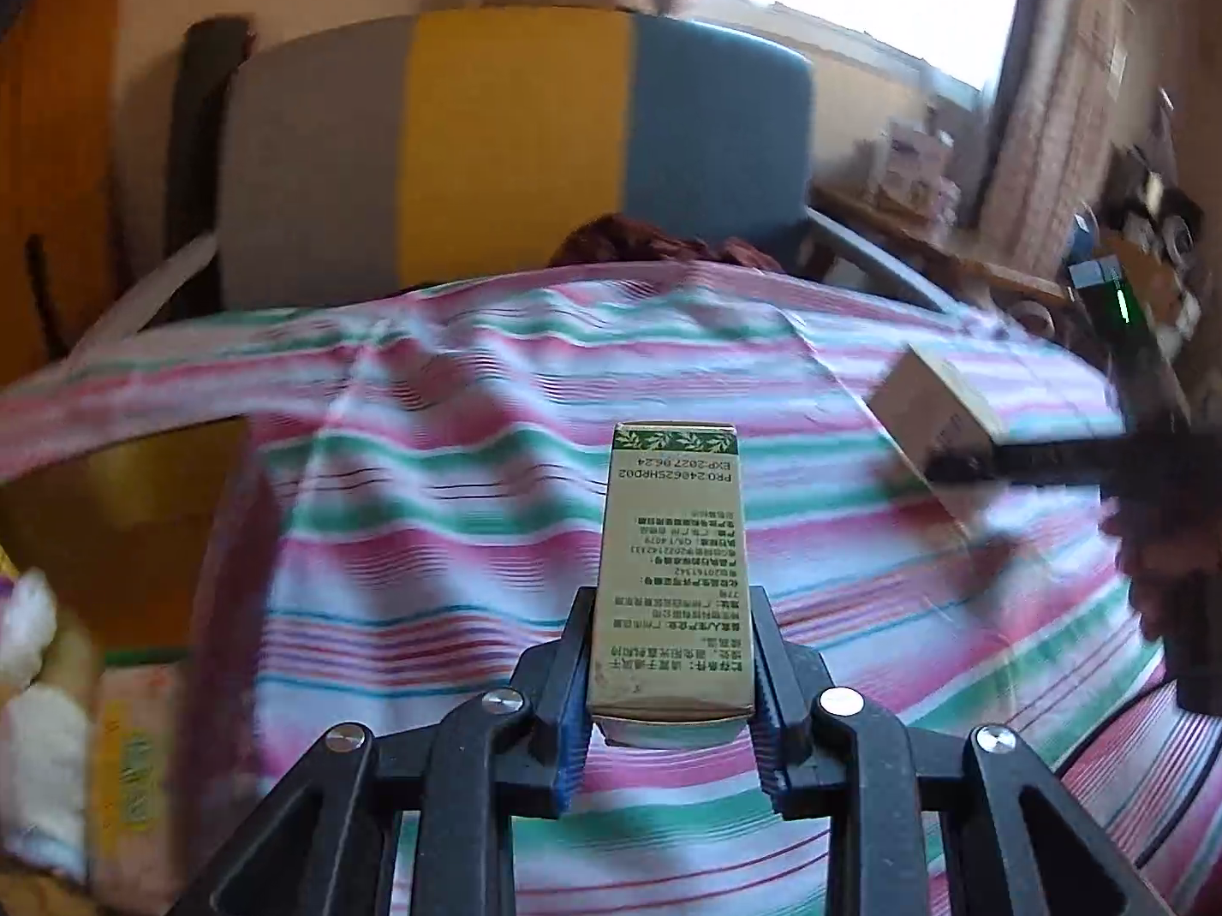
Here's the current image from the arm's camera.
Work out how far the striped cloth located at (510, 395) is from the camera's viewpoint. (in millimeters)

274 mm

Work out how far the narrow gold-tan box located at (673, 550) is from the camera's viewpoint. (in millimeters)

104 mm

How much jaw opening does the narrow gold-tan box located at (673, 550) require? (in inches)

1.1 in

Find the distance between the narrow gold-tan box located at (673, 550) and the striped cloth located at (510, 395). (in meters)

0.198 m

